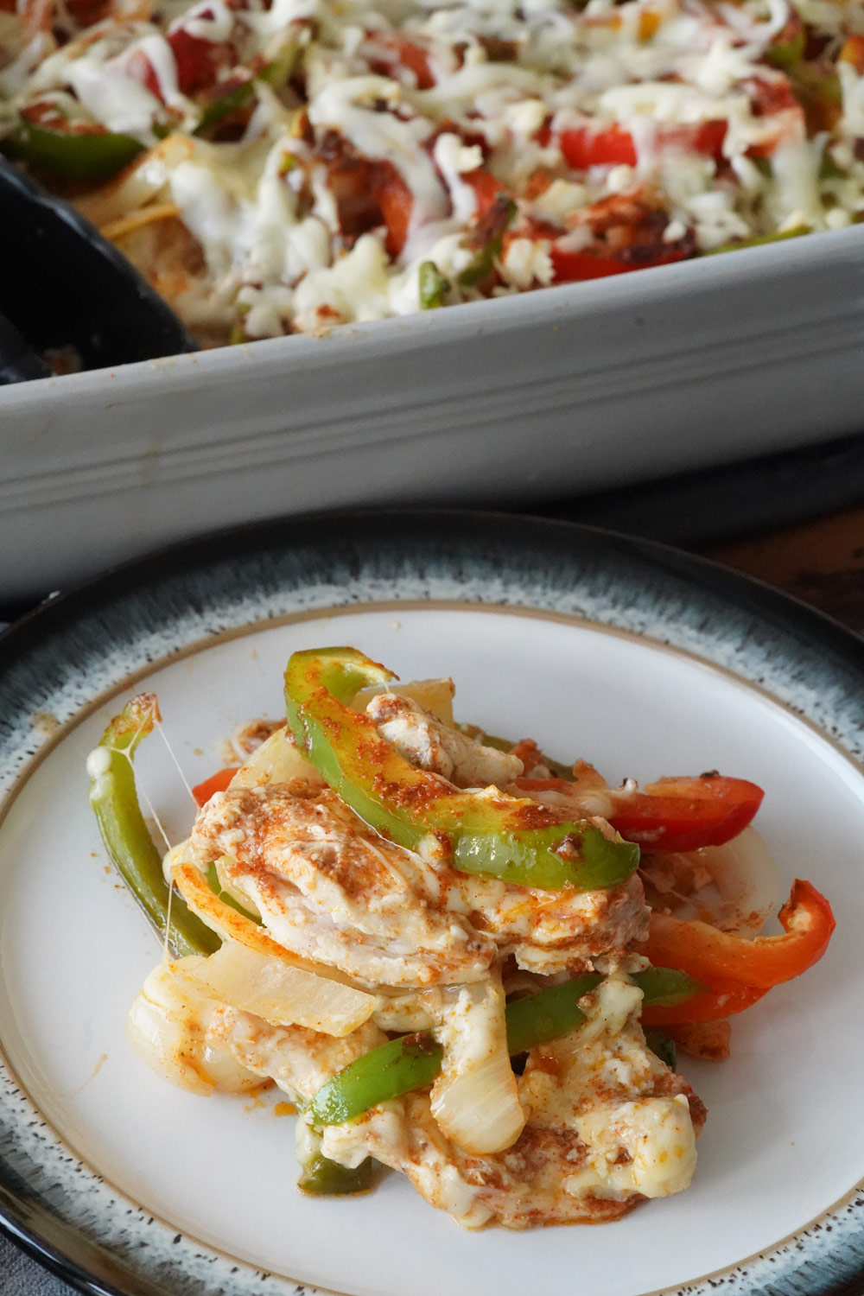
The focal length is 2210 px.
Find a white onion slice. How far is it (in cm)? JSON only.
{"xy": [282, 992], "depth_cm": 42.6}
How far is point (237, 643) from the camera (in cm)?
54.0
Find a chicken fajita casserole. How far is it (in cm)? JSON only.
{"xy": [451, 949], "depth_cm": 41.7}
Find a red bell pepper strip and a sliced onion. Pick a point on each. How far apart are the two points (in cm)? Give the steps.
Red bell pepper strip: pixel (674, 810), depth ≈ 46.3 cm
Sliced onion: pixel (275, 950), depth ≈ 42.8 cm
Gap across the image ≈ 8.5 cm
Depth gap = 46.3 - 42.8 = 3.5 cm
Total distance = √(gap across the image² + depth gap²) = √(8.5² + 3.5²) = 9.2 cm
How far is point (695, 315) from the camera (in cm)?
57.9
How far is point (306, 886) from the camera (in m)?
0.418
